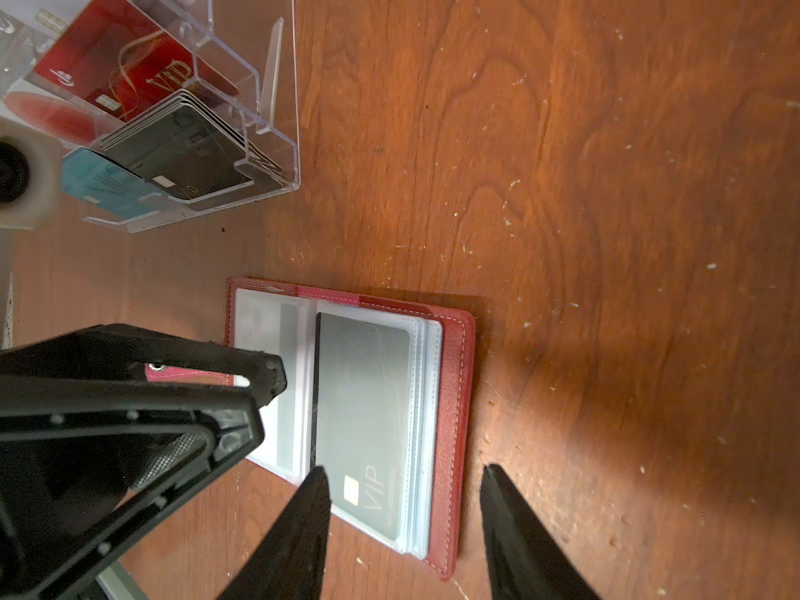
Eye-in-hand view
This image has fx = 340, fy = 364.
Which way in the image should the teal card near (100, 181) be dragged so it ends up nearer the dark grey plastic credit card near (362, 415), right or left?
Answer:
right
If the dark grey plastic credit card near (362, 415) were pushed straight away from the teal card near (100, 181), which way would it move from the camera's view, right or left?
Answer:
right
